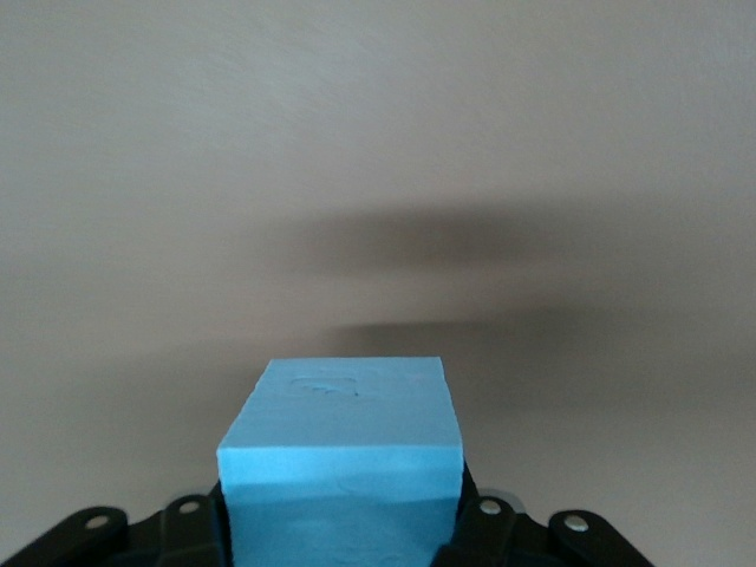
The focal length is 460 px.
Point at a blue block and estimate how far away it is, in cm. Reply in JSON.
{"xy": [339, 455], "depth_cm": 11.6}
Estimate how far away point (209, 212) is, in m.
0.214
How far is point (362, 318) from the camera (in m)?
0.233
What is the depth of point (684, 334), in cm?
23.9
